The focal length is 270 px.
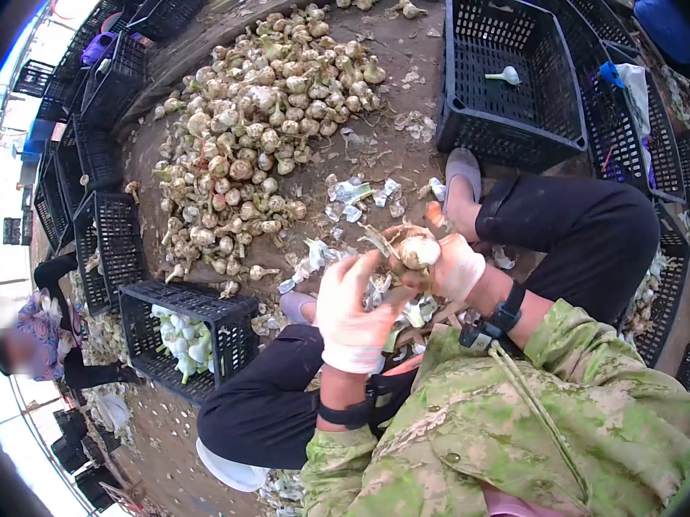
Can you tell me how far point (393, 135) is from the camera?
0.623 metres

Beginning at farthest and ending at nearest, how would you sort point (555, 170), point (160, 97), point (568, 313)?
point (160, 97) > point (555, 170) > point (568, 313)

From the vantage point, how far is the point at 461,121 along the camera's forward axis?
40.8 centimetres

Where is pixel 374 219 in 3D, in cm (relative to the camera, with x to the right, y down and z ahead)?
(7.3, -9.7, 64.8)

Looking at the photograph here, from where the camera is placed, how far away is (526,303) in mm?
263

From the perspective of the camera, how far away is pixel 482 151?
21.21 inches

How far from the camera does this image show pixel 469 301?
0.302m

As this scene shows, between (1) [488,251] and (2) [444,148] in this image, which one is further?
(1) [488,251]

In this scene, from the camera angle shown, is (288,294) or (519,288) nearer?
(519,288)

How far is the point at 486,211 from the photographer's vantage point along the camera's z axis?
1.403ft

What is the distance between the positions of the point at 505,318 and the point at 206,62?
4.088 feet

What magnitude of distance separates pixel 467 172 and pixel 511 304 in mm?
362

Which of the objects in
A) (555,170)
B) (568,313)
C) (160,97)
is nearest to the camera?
(568,313)

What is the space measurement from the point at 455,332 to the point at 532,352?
0.140 meters

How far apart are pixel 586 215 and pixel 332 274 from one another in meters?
0.331

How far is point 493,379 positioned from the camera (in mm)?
229

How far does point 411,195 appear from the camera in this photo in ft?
2.058

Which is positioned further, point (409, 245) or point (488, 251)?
point (488, 251)

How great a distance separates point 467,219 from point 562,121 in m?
0.346

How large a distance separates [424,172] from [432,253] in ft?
1.327

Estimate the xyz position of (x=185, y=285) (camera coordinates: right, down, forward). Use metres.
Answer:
(-0.546, 0.092, 0.778)

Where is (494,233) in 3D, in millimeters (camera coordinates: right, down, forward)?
(267, -45, 418)

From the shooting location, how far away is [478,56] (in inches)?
20.42
